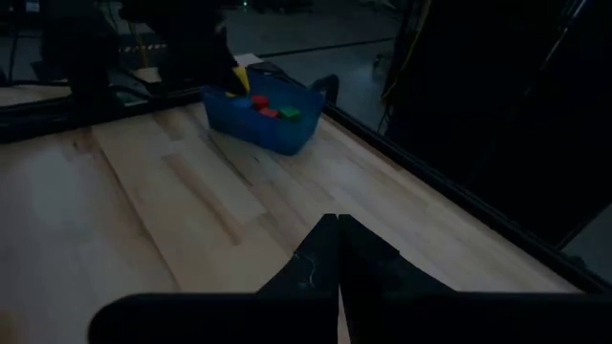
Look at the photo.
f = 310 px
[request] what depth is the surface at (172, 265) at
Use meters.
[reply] 0.333
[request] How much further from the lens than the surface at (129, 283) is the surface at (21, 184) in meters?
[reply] 0.075
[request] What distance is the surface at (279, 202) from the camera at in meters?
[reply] 0.429
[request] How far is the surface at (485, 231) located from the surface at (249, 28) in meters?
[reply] 3.784
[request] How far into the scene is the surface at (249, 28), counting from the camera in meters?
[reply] 3.633
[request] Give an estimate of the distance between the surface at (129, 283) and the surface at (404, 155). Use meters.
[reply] 0.435
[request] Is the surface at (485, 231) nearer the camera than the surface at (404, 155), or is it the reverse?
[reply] surface at (485, 231)
